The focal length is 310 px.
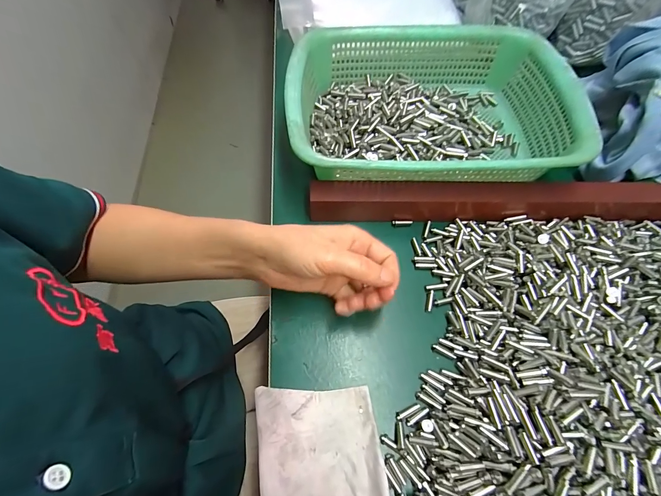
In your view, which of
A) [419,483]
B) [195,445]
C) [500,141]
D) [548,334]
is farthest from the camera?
[500,141]

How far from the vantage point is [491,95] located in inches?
16.24

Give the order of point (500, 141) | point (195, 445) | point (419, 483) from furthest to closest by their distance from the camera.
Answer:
point (500, 141) → point (195, 445) → point (419, 483)

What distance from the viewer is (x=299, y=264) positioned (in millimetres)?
223

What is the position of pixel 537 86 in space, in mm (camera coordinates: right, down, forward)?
(239, -186, 357)

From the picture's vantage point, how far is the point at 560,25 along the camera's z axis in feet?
1.45

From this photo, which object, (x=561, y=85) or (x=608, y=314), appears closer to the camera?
(x=608, y=314)

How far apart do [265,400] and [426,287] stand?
0.17m

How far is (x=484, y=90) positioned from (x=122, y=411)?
20.20 inches

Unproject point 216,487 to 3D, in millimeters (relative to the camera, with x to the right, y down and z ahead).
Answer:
(-119, 250, 323)

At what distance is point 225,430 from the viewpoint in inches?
13.41

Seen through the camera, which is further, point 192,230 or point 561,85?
point 561,85

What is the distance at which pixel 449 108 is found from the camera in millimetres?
350

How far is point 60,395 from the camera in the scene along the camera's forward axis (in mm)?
154

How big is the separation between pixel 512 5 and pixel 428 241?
14.37 inches

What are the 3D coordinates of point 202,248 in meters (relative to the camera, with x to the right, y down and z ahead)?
(-0.107, 0.000, 0.257)

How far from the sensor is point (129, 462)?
0.595 feet

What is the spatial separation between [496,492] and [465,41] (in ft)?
1.49

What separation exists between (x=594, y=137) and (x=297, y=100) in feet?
0.93

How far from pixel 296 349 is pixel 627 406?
254mm

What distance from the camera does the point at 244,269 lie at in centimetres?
25.2

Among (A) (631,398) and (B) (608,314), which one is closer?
(A) (631,398)

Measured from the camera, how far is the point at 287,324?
0.28 metres
